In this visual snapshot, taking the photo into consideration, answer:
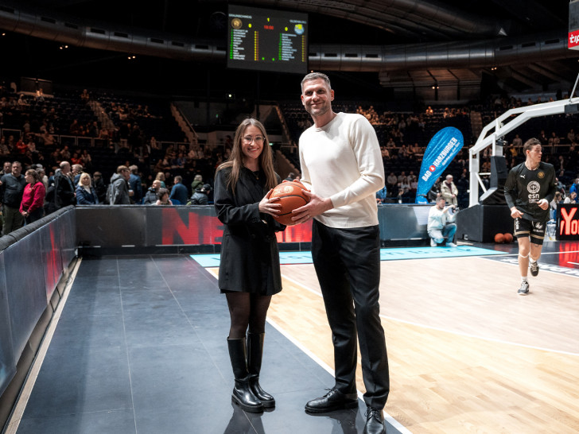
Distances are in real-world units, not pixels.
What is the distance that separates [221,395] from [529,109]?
37.0 feet

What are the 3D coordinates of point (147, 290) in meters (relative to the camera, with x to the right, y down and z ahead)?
(-1.95, 1.01, 7.05)

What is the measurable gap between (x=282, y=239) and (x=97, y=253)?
153 inches

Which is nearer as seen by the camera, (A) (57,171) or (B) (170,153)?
(A) (57,171)

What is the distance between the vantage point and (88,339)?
482cm

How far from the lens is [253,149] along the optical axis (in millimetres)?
3191

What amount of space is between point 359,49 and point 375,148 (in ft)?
74.4

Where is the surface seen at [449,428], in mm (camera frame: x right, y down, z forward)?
(922, 1219, 2949)

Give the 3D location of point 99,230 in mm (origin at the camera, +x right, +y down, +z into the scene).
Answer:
(-3753, 260, 10141)

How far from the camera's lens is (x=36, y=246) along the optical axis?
4.89 meters

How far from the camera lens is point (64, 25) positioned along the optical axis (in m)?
19.1

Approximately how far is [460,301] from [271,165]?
4.10 m

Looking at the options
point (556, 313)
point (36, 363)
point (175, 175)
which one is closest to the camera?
point (36, 363)

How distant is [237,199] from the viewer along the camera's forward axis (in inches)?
126

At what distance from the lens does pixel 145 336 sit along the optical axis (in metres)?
4.89

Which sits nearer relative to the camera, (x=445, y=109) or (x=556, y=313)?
(x=556, y=313)

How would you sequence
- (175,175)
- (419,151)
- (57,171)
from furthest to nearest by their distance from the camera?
(419,151) > (175,175) > (57,171)

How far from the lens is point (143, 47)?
21.3 meters

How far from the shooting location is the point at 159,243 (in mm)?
10578

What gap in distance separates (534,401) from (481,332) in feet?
5.65

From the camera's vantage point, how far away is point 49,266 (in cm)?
582

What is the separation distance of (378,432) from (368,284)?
31.5 inches
